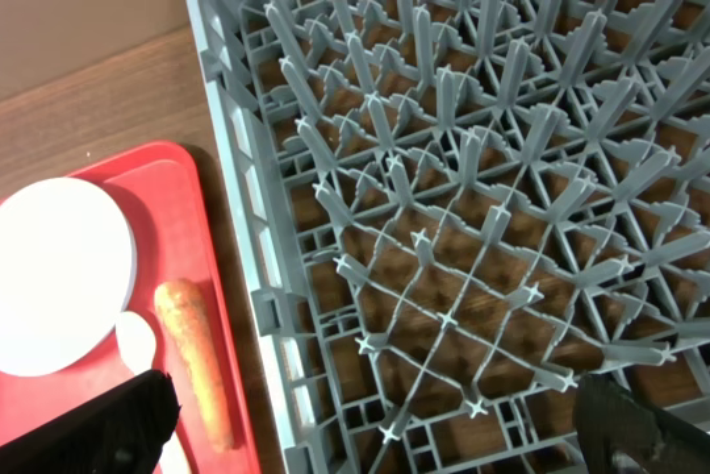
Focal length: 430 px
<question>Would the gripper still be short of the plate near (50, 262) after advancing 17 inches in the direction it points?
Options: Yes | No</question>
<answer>No</answer>
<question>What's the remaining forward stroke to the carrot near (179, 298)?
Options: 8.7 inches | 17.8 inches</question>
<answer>8.7 inches</answer>
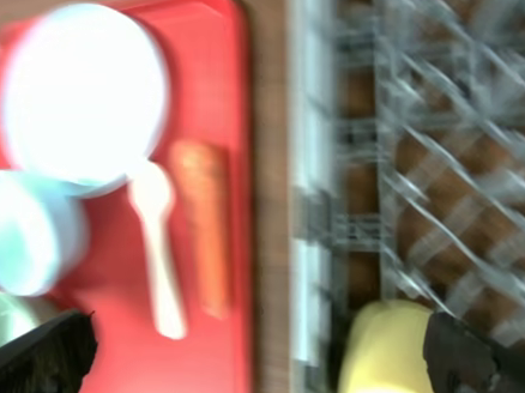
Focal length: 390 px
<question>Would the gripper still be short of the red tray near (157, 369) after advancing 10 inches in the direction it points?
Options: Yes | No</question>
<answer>No</answer>
